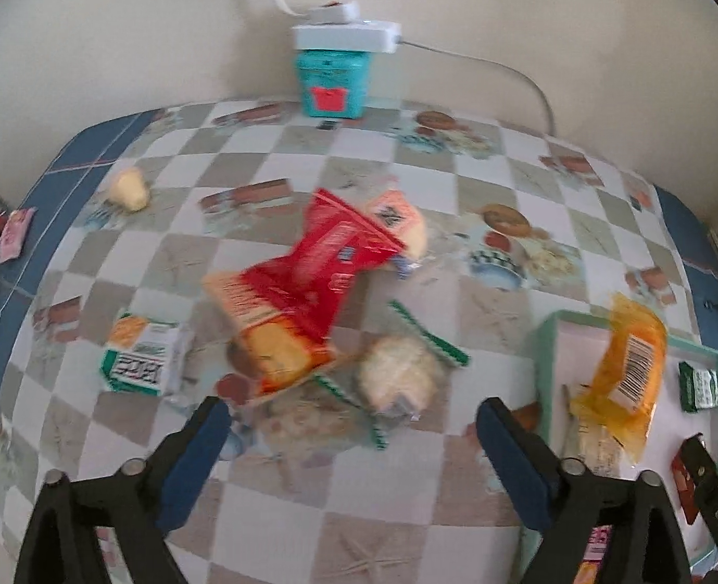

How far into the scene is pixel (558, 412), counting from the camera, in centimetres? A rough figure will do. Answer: Approximately 19 cm
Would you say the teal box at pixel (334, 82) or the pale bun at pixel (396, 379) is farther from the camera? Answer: The teal box
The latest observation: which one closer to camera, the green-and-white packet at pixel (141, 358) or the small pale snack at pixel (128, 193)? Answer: The green-and-white packet
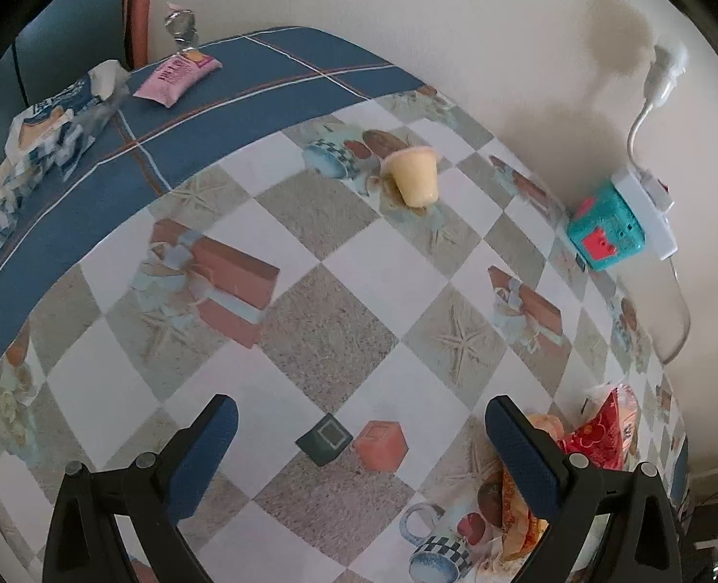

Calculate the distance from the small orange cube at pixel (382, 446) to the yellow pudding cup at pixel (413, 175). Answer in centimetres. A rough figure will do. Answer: Approximately 18 cm
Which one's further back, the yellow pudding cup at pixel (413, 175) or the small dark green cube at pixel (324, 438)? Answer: The yellow pudding cup
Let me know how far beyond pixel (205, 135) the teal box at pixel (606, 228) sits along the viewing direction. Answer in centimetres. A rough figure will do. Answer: Approximately 5 cm
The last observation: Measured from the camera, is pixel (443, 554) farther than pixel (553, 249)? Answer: Nope
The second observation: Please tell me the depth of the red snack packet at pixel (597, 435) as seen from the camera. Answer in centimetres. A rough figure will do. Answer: Approximately 14 cm
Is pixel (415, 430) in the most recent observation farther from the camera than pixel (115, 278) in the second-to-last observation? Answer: Nope
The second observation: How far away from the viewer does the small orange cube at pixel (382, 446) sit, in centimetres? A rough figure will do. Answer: Approximately 14 cm
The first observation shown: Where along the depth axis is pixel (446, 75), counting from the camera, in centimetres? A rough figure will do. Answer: Approximately 34 cm
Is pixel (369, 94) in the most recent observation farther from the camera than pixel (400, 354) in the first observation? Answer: Yep
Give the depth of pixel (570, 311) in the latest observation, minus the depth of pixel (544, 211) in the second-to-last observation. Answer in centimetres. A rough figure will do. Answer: -5 cm
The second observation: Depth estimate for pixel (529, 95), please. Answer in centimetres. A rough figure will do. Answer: Approximately 27 cm
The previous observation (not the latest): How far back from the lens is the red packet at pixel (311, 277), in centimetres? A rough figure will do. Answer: Approximately 17 cm
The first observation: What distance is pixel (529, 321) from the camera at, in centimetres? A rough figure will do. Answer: Approximately 23 cm
